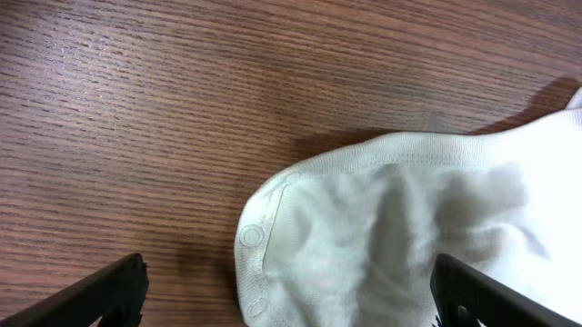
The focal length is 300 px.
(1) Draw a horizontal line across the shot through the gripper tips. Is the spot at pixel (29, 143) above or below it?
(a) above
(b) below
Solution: a
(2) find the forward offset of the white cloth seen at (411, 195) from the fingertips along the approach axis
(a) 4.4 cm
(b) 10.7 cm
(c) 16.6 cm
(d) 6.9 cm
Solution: a
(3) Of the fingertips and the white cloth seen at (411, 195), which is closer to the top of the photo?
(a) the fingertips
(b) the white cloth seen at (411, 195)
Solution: b
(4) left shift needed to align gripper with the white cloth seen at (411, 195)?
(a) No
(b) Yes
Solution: a
